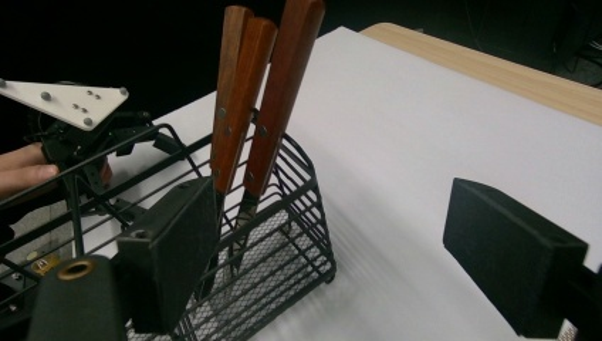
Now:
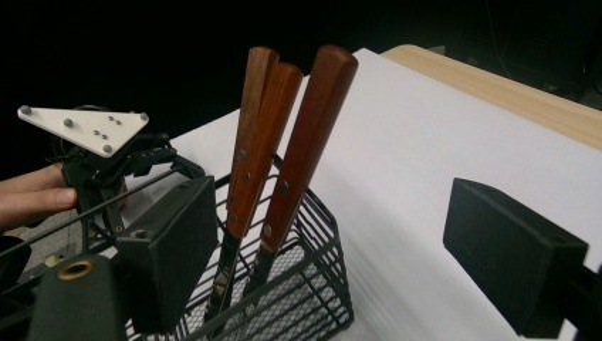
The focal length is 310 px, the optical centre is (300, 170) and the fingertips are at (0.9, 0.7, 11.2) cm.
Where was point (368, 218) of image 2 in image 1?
[349, 183]
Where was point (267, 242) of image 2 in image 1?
[249, 187]
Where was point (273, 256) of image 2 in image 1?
[254, 202]
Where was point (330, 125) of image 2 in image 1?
[303, 65]
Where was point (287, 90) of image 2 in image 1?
[262, 42]
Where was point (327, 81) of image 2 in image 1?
[296, 23]
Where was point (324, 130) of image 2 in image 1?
[297, 70]
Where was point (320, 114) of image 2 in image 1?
[292, 54]
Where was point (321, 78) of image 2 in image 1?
[291, 22]
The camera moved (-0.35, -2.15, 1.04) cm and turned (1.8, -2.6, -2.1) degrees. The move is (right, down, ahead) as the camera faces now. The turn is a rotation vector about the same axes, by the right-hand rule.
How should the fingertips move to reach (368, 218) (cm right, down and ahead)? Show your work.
Same point in image 1: (349, 183)
Lens distortion: small
With the camera's turn undone = (349, 183) rotated by (-1.8, 2.6, 2.1) degrees = (363, 195)
Shift in y = 195 − 218 = -23 px
Pixels from centre = 195 − 170 = 25 px
Depth = (focal length × move down − pixels from centre × move ahead) / shift = (310 × (-2.15) − 25 × 1.04) / (-23) = (-666.5 − 26) / (-23) = -692.5 / (-23) = 30.1 cm
Right of the camera = (x − centre x) × depth / focal length = (368 − 300) × 30.1 / 310 = 6.6 cm
Down from the camera = (y − centre y) × depth / focal length = (218 − 170) × 30.1 / 310 = 4.7 cm
Offset = (right, down, depth) − fingertips = (6.6, 4.7, 30.1) − (0.9, 0.7, 11.2) = (5.7, 4.0, 18.9) cm
Would closing now pinch that exact spot? no
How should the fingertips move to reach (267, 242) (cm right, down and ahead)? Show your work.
Same point in image 1: (249, 187)
Lens distortion: small
With the camera's turn undone = (249, 187) rotated by (-1.8, 2.6, 2.1) degrees = (262, 195)
Shift in y = 195 − 242 = -47 px
Pixels from centre = 195 − 170 = 25 px
Depth = (focal length × move down − pixels from centre × move ahead) / shift = (310 × (-2.15) − 25 × 1.04) / (-47) = (-666.5 − 26) / (-47) = -692.5 / (-47) = 14.7 cm
Right of the camera = (x − centre x) × depth / focal length = (267 − 300) × 14.7 / 310 = -1.6 cm
Down from the camera = (y − centre y) × depth / focal length = (242 − 170) × 14.7 / 310 = 3.4 cm
Offset = (right, down, depth) − fingertips = (-1.6, 3.4, 14.7) − (0.9, 0.7, 11.2) = (-2.5, 2.7, 3.5) cm
Would closing now pinch that exact spot? no
